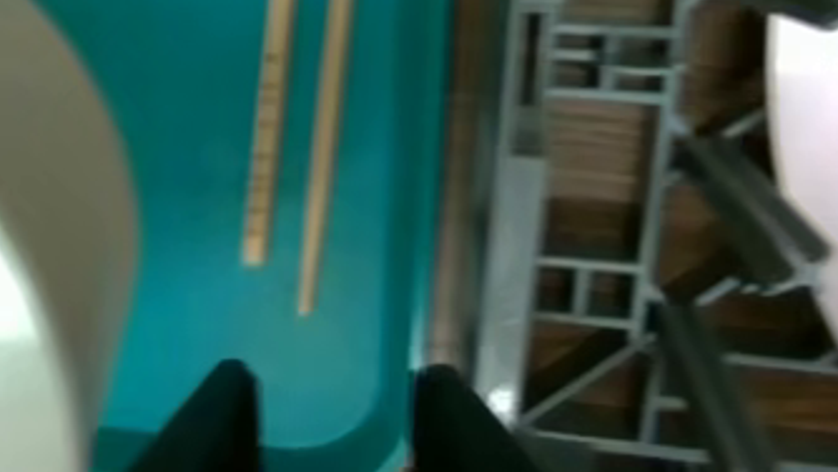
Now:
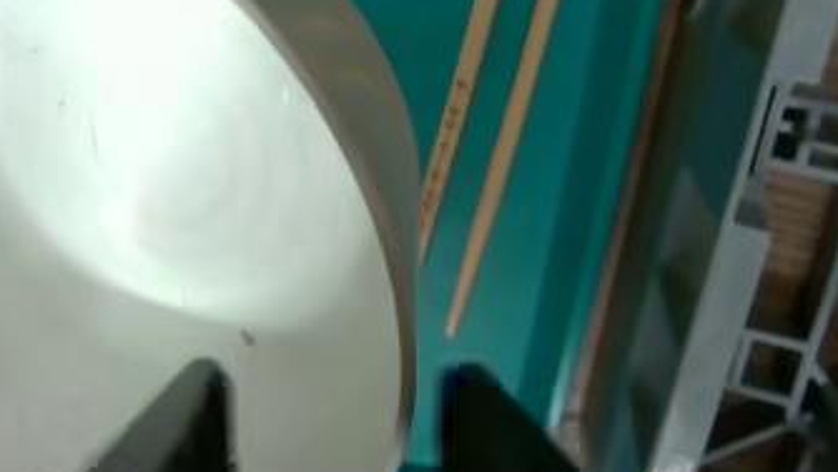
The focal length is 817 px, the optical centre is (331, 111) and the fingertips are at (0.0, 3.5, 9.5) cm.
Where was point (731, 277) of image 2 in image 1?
[514, 208]
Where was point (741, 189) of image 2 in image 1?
[513, 120]
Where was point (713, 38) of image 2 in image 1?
out of view
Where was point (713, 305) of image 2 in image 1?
[505, 238]
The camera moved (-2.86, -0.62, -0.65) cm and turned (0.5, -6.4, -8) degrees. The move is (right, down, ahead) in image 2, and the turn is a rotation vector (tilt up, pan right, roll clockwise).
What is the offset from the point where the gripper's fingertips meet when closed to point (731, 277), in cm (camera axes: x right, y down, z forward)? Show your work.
Same point in image 1: (514, 208)
Lens distortion: small
Corrected for the turn = (514, 208) rotated by (-0.5, 6.4, 8) degrees = (596, 250)
Disparity in x = 596 - 731 = -135 px
Pixels from centre = 596 - 331 = 265 px
Depth = (focal length * move right - pixels from centre * move ahead) / disparity = (817 * (-2.86) - 265 * (-0.65)) / (-135) = (-2336.62 - (-172.25)) / (-135) = -2164.37 / (-135) = 16.0 cm
Right of the camera = (x - centre x) * depth / focal length = (731 - 331) * 16.0 / 817 = 7.8 cm
Down from the camera = (y - centre y) * depth / focal length = (277 - 111) * 16.0 / 817 = 3.3 cm
From the fingertips = (right, down, depth) - fingertips = (7.8, 3.3, 16.0) - (0.0, 3.5, 9.5) = (7.8, -0.2, 6.5) cm
Would the fingertips close on that exact spot? no
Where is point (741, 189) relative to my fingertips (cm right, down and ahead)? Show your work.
Same point in image 1: (513, 120)
Lens distortion: small
Corrected for the turn = (513, 120) rotated by (-0.5, 6.4, 8) degrees = (608, 160)
Disparity in x = 608 - 741 = -133 px
Pixels from centre = 608 - 331 = 277 px
Depth = (focal length * move right - pixels from centre * move ahead) / disparity = (817 * (-2.86) - 277 * (-0.65)) / (-133) = (-2336.62 - (-180.05)) / (-133) = -2156.57 / (-133) = 16.2 cm
Right of the camera = (x - centre x) * depth / focal length = (741 - 331) * 16.2 / 817 = 8.1 cm
Down from the camera = (y - centre y) * depth / focal length = (189 - 111) * 16.2 / 817 = 1.5 cm
From the fingertips = (right, down, depth) - fingertips = (8.1, 1.5, 16.2) - (0.0, 3.5, 9.5) = (8.1, -2.0, 6.7) cm
Would the fingertips close on that exact spot? no
